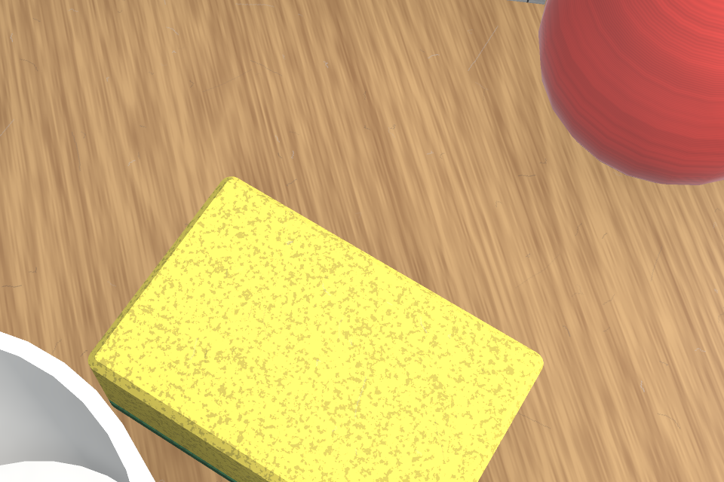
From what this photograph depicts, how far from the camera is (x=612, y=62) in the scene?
0.933 feet

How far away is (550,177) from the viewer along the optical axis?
1.099 ft

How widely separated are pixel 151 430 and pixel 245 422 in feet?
0.14

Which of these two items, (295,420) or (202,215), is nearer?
(295,420)

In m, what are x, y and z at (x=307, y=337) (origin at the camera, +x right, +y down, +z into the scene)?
(-0.013, 0.024, 0.272)

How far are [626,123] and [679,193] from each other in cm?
5.5

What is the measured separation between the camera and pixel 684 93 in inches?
10.97

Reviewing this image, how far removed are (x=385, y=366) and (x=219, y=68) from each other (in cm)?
12.3

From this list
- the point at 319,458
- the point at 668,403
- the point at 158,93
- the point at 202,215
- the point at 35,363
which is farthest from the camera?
the point at 158,93

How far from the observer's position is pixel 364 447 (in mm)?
262

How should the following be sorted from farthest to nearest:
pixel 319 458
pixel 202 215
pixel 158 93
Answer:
pixel 158 93, pixel 202 215, pixel 319 458

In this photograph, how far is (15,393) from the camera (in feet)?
0.75

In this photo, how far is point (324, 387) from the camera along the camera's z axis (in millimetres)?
267

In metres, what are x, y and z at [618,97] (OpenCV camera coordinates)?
(0.066, -0.037, 0.287)

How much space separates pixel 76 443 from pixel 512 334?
124mm

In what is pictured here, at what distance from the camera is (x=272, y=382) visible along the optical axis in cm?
26.7

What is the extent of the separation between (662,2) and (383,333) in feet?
0.35

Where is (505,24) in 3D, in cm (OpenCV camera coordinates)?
(4.6, -6.9, 35.7)

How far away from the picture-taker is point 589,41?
28.8 centimetres

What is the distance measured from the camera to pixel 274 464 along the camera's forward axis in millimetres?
259

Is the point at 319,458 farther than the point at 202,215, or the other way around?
the point at 202,215

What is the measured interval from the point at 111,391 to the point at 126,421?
22mm
